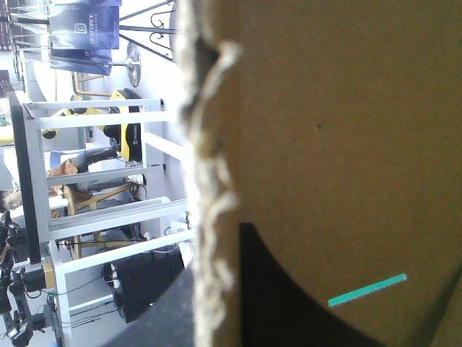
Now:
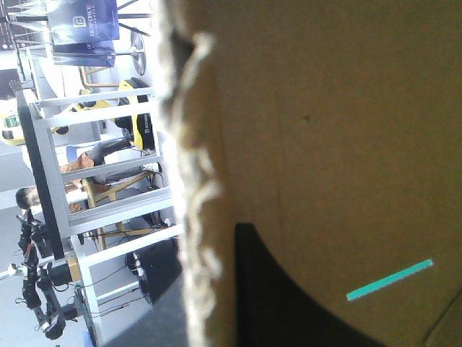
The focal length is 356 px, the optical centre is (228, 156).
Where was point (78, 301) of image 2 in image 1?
[49, 310]
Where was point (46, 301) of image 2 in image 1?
[17, 306]
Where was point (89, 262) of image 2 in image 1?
[66, 269]
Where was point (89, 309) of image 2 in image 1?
[60, 318]
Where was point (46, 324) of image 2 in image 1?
[14, 331]
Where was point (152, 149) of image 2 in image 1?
[139, 160]
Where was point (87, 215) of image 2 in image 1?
[68, 221]
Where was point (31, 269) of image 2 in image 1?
[5, 272]
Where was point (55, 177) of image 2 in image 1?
[41, 180]
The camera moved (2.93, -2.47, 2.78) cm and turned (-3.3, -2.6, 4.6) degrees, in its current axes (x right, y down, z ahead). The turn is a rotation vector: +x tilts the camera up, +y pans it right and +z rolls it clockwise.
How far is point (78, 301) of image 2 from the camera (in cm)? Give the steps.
In image 1: (49, 310)
Lens distortion: small
Corrected for the turn = (49, 310) rotated by (3.3, 2.6, -4.6) degrees = (84, 296)
Disparity in x = 84 - 78 = 6 px, too small to triangulate
Estimated depth ~ 234.4 cm
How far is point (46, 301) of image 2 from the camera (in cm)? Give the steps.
In image 1: (17, 306)
Lens distortion: small
Corrected for the turn = (17, 306) rotated by (3.3, 2.6, -4.6) degrees = (54, 294)
Disparity in x = 54 - 46 = 8 px, too small to triangulate
Estimated depth ~ 216.3 cm
